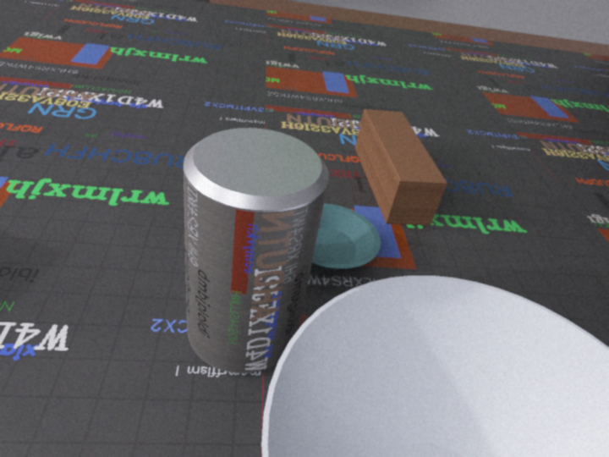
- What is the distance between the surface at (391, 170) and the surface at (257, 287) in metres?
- 0.20 m
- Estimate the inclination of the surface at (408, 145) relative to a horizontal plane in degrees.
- 0 degrees
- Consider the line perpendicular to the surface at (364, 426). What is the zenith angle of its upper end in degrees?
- 46 degrees
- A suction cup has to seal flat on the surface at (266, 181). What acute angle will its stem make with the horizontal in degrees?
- 90 degrees
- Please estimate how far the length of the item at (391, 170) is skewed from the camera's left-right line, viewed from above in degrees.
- 82 degrees
